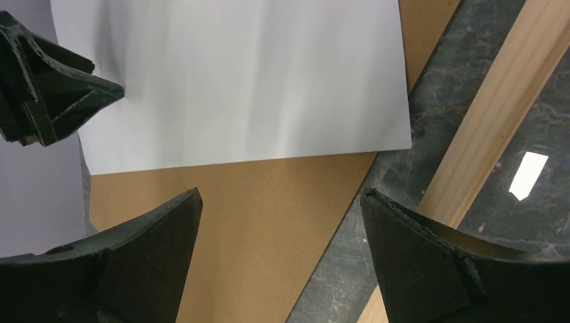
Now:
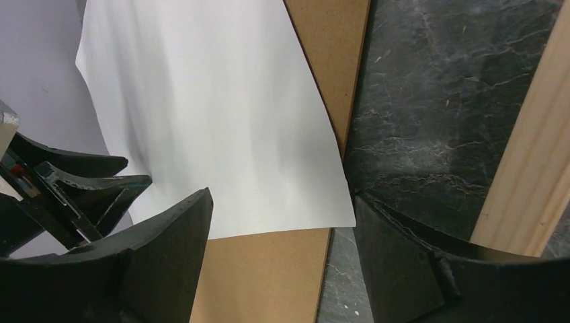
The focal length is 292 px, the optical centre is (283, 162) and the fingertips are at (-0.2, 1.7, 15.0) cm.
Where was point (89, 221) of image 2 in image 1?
[47, 111]
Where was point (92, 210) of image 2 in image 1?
[51, 103]
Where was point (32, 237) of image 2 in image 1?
out of view
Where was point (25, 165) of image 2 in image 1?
out of view
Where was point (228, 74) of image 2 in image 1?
out of view
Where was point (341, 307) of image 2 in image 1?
[358, 241]
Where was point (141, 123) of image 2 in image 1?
[124, 21]
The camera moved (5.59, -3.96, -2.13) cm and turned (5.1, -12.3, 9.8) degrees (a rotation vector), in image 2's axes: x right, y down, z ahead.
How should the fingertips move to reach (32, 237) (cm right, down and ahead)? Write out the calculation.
In image 1: out of view, so can't triangulate
Depth ≈ 24.1 cm
Right of the camera ≈ -21.0 cm
Down from the camera ≈ 6.3 cm
Offset = (right, down, depth) − fingertips = (-21.0, 6.3, 24.1) − (-0.2, 1.7, 15.0) = (-20.8, 4.6, 9.1) cm
Between the fingers? no
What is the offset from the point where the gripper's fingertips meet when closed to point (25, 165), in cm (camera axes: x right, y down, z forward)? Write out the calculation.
In image 1: out of view, so can't triangulate
Depth ≈ 22.8 cm
Right of the camera ≈ -20.4 cm
Down from the camera ≈ 0.3 cm
Offset = (right, down, depth) − fingertips = (-20.4, 0.3, 22.8) − (-0.2, 1.7, 15.0) = (-20.2, -1.4, 7.8) cm
Between the fingers? no
